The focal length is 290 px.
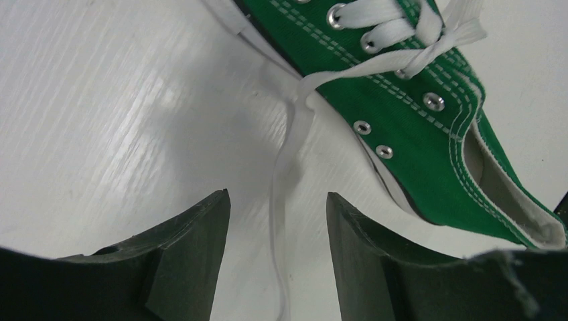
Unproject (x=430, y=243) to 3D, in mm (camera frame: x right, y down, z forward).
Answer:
(110, 62, 224)

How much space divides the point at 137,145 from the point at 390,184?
14.9 cm

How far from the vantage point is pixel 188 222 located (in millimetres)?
99

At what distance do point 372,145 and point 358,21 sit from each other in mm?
66

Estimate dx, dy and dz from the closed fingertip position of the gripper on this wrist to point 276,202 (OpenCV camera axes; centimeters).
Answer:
(-0.2, 0.7, 2.9)

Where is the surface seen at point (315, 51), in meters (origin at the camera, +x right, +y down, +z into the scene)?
(0.013, -0.055, 0.143)

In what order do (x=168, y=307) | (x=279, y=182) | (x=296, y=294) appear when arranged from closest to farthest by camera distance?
(x=168, y=307), (x=279, y=182), (x=296, y=294)

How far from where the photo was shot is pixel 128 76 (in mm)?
139

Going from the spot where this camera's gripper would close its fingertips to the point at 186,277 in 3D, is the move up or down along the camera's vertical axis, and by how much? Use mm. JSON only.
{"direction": "down", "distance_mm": 18}

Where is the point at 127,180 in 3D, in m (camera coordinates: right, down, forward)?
(-0.084, 0.009, 0.151)

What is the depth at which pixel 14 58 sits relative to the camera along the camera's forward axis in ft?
0.41

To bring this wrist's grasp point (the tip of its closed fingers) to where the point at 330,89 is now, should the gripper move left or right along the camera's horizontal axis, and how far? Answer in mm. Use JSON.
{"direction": "right", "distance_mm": 27}

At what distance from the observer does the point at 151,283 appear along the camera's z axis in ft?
0.22

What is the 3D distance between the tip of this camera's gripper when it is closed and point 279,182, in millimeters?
26

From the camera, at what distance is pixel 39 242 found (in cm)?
14.7

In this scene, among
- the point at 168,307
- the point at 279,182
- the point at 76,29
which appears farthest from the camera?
the point at 279,182

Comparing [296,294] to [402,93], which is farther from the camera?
[296,294]

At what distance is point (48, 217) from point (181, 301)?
4.31 inches

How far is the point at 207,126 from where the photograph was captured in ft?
0.51

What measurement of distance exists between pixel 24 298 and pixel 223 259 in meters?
0.14

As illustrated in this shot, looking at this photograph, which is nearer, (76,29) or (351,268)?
(351,268)

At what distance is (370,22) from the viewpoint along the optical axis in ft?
0.43

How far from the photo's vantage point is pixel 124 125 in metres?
0.14

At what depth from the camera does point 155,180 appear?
15.5 cm

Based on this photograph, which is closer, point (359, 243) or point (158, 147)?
point (359, 243)

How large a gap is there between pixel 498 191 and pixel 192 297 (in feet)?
0.53

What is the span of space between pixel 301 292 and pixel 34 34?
20.4 cm
